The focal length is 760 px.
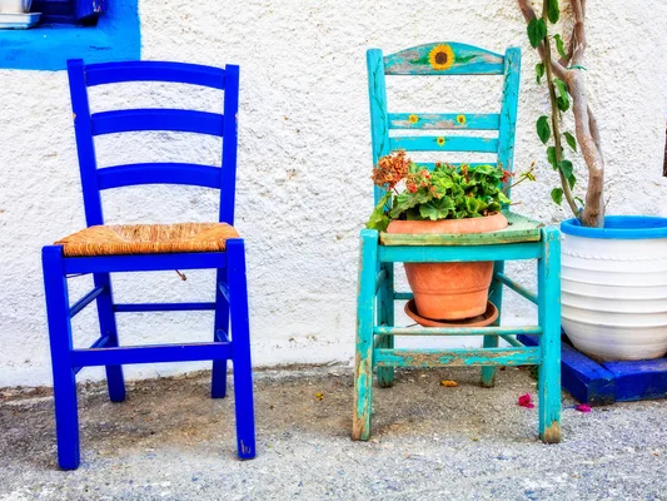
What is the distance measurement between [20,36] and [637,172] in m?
2.28

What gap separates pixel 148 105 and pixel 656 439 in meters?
1.93

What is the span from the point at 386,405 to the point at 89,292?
1023 mm

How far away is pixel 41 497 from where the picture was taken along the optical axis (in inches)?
73.9

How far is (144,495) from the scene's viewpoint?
188cm

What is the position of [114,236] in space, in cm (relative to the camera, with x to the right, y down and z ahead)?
(-62, -4, 215)

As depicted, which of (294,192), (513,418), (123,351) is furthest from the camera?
(294,192)

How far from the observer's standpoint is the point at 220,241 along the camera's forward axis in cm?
194

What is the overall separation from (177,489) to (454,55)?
1.49 m

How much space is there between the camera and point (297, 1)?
8.63ft

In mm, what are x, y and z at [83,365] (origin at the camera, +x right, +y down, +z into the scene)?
(-637, 291, 1934)

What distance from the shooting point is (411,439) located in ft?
7.18

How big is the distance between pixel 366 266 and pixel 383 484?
57 cm

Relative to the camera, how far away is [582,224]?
2.68 m

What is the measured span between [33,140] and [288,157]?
33.9 inches

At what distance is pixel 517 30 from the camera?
2.76 meters

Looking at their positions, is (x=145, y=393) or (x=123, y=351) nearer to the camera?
(x=123, y=351)

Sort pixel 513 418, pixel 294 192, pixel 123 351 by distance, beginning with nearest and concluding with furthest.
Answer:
1. pixel 123 351
2. pixel 513 418
3. pixel 294 192

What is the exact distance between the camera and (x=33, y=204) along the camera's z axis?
257cm

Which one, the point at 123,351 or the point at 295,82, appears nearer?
the point at 123,351

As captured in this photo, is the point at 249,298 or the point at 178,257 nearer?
the point at 178,257

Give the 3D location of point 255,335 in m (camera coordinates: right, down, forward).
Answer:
(-0.29, 0.31, 2.81)

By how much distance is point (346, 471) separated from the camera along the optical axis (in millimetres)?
1992
